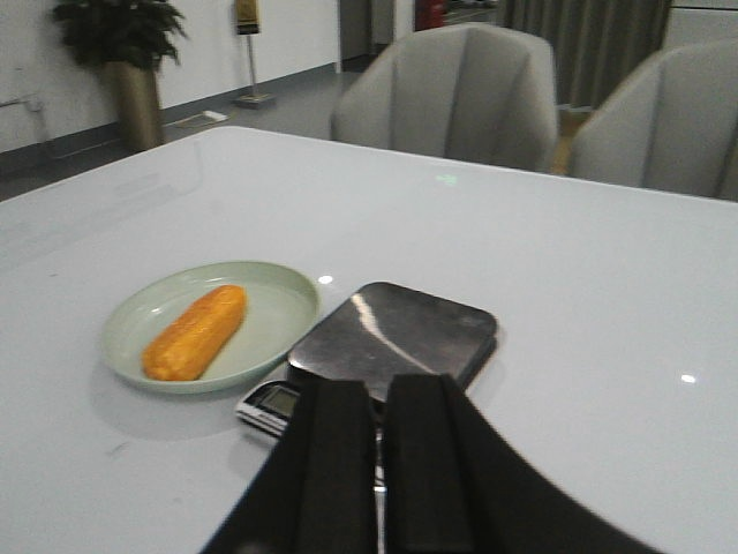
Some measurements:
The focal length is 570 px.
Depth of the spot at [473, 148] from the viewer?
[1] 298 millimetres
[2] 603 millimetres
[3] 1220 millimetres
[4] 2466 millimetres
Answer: [3]
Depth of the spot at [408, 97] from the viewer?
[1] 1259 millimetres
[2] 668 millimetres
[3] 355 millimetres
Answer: [1]
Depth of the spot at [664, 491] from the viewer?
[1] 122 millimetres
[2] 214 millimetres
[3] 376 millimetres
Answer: [3]
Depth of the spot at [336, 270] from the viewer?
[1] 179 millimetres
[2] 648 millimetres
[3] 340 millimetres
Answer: [2]
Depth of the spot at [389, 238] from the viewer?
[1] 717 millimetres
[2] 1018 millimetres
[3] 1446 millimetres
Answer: [1]
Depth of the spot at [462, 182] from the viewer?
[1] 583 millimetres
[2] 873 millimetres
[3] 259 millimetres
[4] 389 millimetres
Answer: [2]
